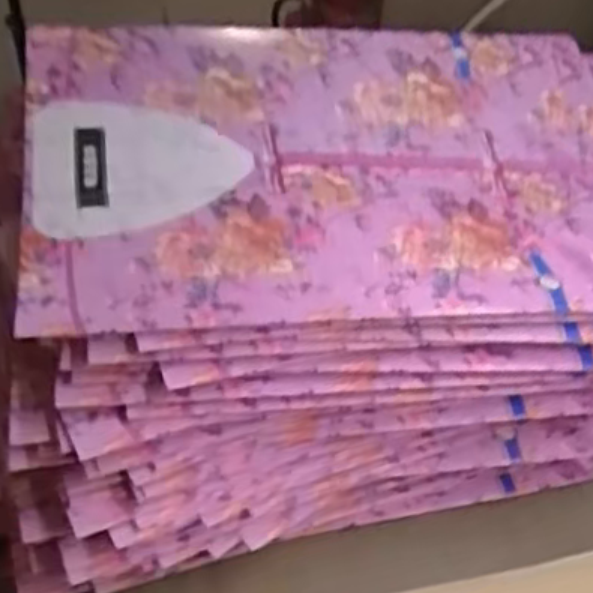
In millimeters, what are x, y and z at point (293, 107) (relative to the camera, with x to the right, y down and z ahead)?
(-2, -131, 675)

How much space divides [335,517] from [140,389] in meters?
0.181

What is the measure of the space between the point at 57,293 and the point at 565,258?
0.316 metres

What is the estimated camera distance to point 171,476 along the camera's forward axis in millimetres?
550

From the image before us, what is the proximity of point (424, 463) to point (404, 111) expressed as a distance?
252 millimetres

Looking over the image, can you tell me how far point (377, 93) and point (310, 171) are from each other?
98 mm

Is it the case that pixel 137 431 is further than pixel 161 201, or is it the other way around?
pixel 161 201

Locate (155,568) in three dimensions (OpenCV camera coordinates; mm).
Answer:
(-88, 169, 566)

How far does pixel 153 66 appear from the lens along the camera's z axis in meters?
0.708

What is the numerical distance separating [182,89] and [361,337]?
24.9 cm

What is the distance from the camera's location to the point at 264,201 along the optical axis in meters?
0.608

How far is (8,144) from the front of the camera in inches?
27.95

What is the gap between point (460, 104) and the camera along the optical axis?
0.705 meters

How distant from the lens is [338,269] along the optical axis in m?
0.567

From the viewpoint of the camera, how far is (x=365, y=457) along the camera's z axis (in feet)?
1.961

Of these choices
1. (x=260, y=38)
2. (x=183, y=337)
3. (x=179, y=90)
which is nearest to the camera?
(x=183, y=337)

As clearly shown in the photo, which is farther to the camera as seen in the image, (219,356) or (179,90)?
(179,90)

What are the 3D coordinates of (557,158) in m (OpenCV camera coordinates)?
(0.188, -0.098, 0.676)

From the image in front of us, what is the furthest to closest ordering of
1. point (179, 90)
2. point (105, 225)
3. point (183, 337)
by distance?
point (179, 90), point (105, 225), point (183, 337)

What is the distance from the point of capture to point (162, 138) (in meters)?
0.653

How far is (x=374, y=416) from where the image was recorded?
1.893ft

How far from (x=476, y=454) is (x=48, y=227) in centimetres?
31.3

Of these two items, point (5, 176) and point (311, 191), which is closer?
point (311, 191)
